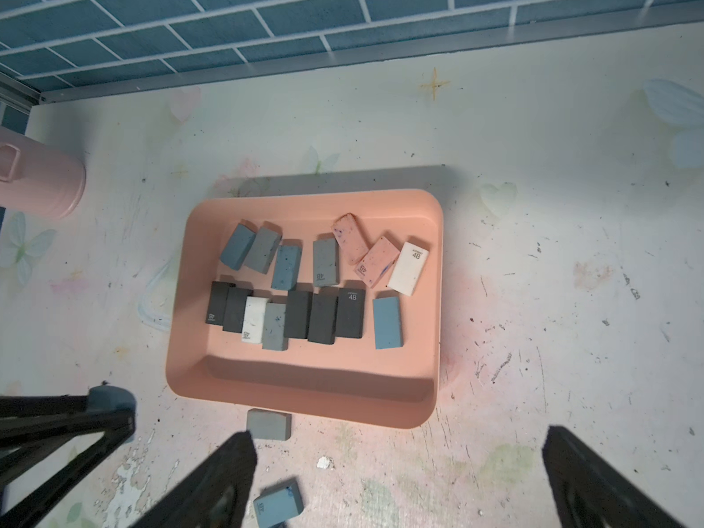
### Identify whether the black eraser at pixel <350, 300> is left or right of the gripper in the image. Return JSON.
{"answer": "left"}

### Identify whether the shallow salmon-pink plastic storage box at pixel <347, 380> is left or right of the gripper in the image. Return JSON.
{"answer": "left"}

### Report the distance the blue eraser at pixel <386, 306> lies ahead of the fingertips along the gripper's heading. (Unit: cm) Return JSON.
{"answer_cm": 17.9}

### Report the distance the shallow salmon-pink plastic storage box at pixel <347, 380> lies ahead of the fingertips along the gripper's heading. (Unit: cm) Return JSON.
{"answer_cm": 15.6}

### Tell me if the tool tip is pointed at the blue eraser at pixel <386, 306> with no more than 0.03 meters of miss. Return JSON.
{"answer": false}

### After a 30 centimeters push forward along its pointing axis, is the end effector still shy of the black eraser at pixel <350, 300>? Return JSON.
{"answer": false}

